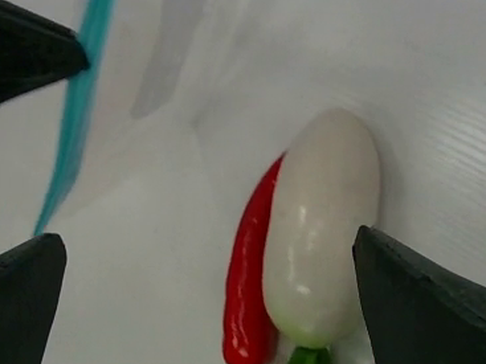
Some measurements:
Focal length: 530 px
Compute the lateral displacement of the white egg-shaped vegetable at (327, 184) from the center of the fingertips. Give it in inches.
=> 2.2 in to the right
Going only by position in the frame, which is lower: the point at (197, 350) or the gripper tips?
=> The point at (197, 350)
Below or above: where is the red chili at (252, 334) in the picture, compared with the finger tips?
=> Below
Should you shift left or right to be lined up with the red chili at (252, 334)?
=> Right
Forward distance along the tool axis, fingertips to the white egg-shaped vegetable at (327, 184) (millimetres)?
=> About 84 mm
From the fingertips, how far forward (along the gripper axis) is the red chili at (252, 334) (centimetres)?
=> About 4.2 cm
